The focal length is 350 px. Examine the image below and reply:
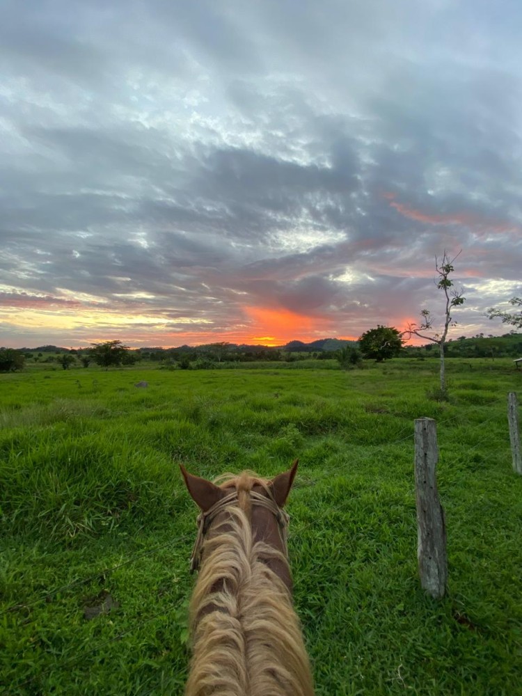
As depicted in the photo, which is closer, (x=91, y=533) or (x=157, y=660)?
(x=157, y=660)

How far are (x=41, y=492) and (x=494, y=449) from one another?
8285 mm

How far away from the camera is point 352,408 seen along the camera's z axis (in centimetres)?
1005

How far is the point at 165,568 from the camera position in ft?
12.1

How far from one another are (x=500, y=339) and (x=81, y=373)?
5455 cm

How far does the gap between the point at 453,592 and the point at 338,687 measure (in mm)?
1410

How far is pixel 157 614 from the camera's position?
3061mm

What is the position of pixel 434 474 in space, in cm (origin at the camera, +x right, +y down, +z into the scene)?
(158, 115, 322)

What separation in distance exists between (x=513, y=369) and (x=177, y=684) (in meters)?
29.3

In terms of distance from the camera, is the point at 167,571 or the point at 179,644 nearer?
the point at 179,644

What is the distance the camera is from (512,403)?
618 centimetres

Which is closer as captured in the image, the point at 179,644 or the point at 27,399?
the point at 179,644

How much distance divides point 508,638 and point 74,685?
10.8ft

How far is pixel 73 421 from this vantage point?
688 centimetres

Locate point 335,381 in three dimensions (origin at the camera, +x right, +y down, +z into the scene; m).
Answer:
(4.50, 2.01, 21.53)

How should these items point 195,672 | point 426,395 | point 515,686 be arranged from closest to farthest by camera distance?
point 195,672
point 515,686
point 426,395

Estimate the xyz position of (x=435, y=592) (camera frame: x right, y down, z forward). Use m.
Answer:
(1.55, 2.17, 3.15)

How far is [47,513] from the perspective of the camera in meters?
4.25

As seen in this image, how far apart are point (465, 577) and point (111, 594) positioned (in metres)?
3.41

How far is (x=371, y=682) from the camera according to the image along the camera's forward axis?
2.50 metres

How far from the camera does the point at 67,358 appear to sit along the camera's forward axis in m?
43.4

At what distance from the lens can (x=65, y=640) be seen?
281 centimetres

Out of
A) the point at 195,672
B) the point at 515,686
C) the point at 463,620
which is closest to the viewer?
the point at 195,672
